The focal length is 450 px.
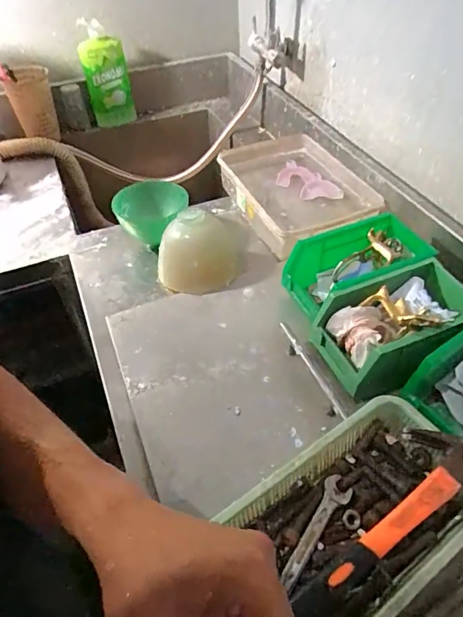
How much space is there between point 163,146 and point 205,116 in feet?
0.438

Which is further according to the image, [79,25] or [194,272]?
[79,25]

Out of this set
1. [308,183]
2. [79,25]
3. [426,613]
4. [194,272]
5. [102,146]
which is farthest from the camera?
[102,146]

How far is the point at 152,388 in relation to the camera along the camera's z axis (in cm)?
54.3

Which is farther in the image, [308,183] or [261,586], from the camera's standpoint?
[308,183]

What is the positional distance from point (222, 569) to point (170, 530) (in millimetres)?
35

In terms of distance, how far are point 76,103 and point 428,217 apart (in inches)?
32.84

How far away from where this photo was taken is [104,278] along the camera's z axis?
715mm

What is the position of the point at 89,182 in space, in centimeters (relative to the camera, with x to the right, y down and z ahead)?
(-33.4, -29.8, 105.0)

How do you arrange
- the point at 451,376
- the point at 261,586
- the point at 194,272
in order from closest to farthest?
the point at 261,586 → the point at 451,376 → the point at 194,272

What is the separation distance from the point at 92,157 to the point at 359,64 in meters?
0.636

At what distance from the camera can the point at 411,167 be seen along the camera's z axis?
0.675 metres

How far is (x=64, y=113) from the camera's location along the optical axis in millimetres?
1060

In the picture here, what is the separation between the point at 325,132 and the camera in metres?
0.816

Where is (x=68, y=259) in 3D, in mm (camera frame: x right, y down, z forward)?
(-275, -82, 751)

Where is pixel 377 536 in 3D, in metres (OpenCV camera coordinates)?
(0.120, 0.186, 0.364)

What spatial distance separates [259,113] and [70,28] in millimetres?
448

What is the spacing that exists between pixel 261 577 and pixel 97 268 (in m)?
0.593

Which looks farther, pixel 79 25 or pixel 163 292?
pixel 79 25

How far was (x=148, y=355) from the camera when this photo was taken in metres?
0.571

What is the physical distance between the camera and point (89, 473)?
0.888ft

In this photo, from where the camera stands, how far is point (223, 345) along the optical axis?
1.875ft

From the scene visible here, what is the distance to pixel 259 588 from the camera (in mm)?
219
